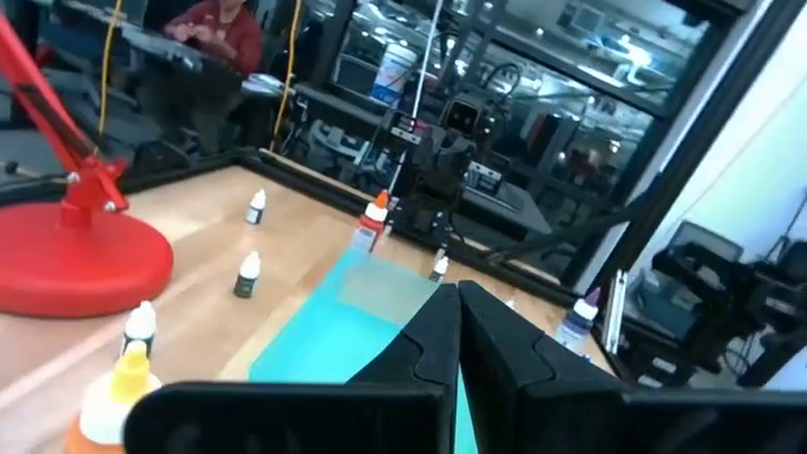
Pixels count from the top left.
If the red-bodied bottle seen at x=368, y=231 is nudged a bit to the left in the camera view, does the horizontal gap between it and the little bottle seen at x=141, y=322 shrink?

Yes.

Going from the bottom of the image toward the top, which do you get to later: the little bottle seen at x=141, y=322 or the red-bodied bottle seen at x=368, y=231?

The red-bodied bottle.

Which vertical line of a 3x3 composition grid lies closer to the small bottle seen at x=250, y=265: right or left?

Left.

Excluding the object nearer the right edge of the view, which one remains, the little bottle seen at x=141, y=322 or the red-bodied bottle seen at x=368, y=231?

The little bottle.

